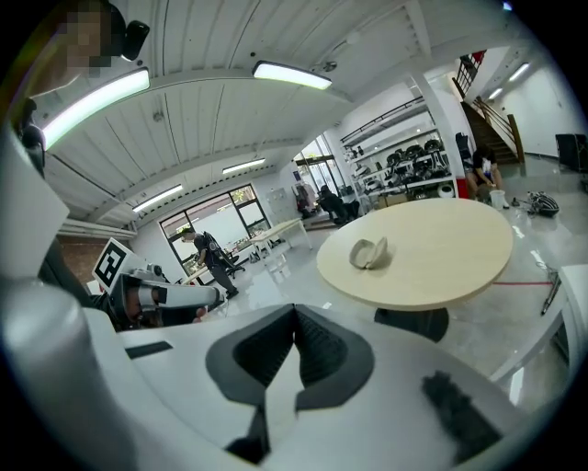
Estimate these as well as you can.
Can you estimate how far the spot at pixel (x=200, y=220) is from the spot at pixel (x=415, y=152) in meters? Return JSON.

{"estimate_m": 5.91}

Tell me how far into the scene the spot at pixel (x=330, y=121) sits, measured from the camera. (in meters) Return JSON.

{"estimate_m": 2.94}

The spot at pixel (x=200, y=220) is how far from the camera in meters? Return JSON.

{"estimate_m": 4.17}

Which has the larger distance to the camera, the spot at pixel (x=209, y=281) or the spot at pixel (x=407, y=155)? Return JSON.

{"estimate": "spot at pixel (x=209, y=281)"}

